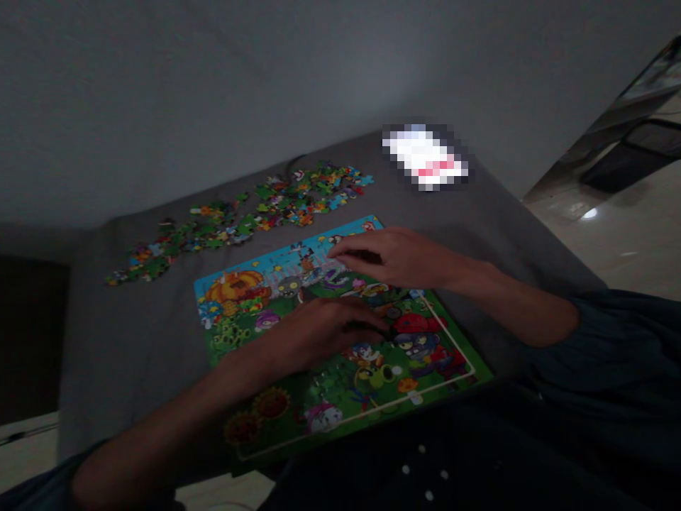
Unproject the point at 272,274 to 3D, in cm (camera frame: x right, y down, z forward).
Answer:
(-9.6, 3.6, 34.5)

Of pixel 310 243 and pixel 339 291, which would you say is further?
pixel 310 243

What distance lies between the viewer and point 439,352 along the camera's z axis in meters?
0.24

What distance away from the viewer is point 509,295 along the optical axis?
0.573 feet

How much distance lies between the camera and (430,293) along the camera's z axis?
26.7 cm

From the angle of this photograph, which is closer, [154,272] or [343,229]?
[343,229]

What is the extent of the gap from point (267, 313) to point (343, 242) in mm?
188

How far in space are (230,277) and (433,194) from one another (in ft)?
1.13

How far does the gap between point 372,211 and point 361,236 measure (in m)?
0.15

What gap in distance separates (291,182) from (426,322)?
14.26 inches

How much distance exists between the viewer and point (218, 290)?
0.36m

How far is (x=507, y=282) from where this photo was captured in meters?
0.18

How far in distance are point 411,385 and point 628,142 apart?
1.43 meters

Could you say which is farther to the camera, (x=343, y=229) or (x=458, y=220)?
(x=343, y=229)

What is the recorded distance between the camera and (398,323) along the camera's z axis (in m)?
0.26

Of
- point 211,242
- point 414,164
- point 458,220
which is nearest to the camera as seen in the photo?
point 458,220

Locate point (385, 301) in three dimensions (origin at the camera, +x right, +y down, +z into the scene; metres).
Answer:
(0.059, 0.077, 0.283)

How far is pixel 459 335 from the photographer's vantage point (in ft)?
0.78

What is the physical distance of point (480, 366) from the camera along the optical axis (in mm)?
220

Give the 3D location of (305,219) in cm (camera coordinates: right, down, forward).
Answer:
(-5.2, -7.6, 37.0)

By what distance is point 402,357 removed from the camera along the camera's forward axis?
246 millimetres

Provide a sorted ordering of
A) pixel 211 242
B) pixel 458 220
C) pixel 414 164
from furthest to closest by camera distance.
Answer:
pixel 211 242
pixel 414 164
pixel 458 220

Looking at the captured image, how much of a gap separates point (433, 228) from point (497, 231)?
8.5 cm
